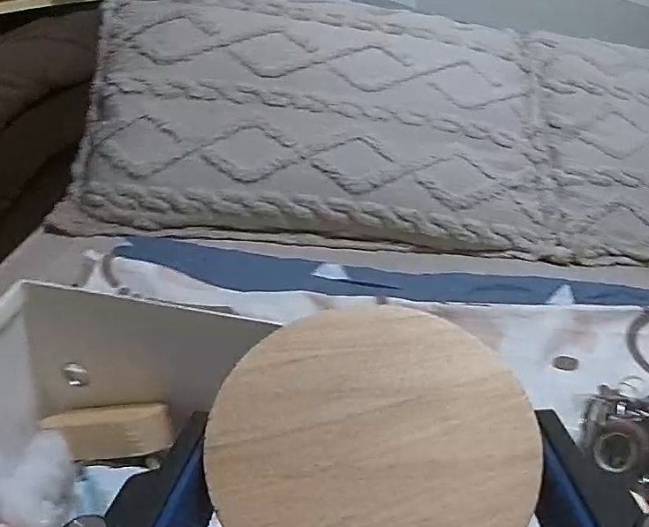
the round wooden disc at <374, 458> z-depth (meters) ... 0.097
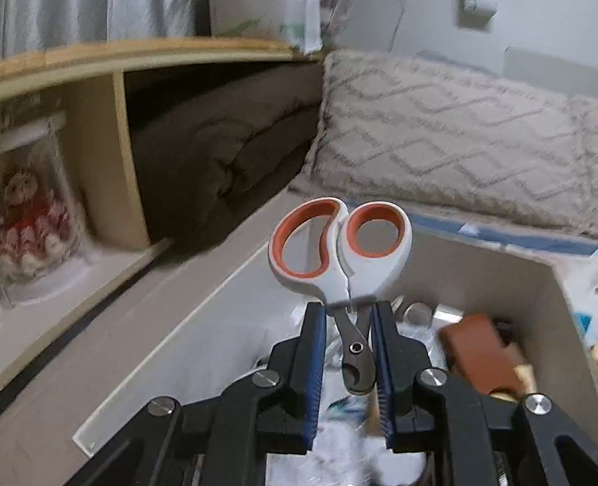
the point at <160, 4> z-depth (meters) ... 0.640
